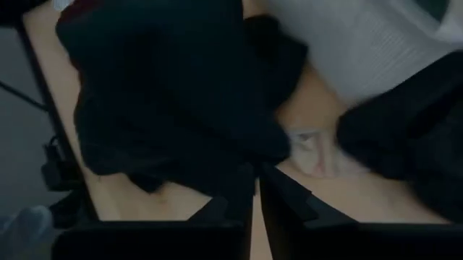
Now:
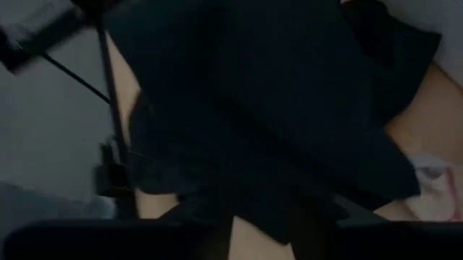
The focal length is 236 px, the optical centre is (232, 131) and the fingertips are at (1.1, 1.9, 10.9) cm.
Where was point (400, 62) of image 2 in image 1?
[282, 65]
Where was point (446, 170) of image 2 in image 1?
[315, 134]
